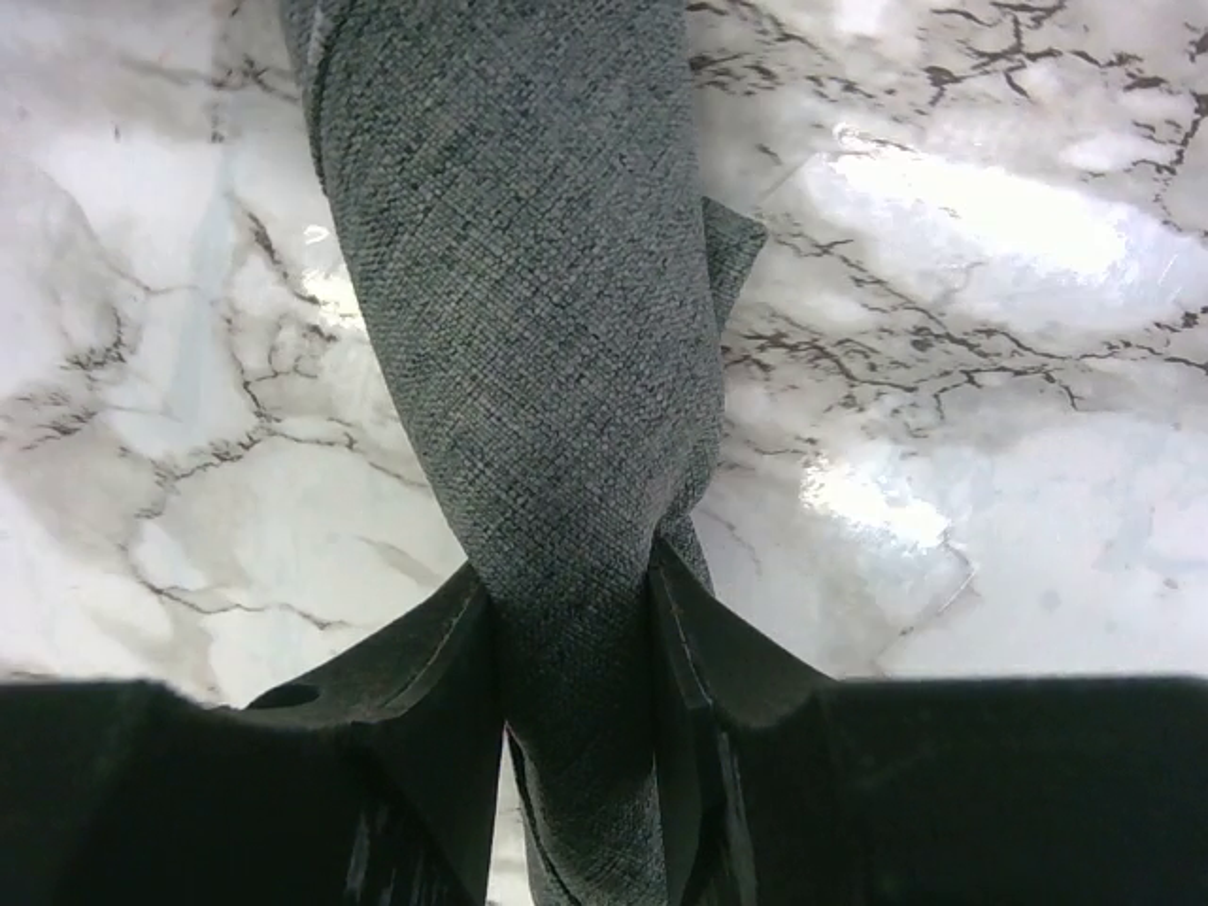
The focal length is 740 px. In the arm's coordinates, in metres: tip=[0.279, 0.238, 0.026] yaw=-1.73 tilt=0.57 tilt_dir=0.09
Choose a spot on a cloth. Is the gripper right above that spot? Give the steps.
Cloth: pixel (548, 278)
Spot straight below the gripper: (578, 554)
Error right in the picture ~ 0.004 m
Error up in the picture ~ 0.056 m
Picture right, in the arm's axes = (cos(yaw), sin(yaw)) = (cos(-1.73), sin(-1.73)) = (-0.159, -0.987)
Picture up, in the arm's axes = (-sin(yaw), cos(yaw)) = (0.987, -0.159)
Move = error right * picture right + error up * picture up = 0.004 * (-0.159, -0.987) + 0.056 * (0.987, -0.159) = (0.055, -0.013) m
Target = tip + move = (0.279, 0.238) + (0.055, -0.013) = (0.334, 0.225) m
Length of the move = sqrt(0.055**2 + (-0.013)**2) = 0.057 m
Lined up (within 0.02 m)? 0.057 >= 0.02, so no
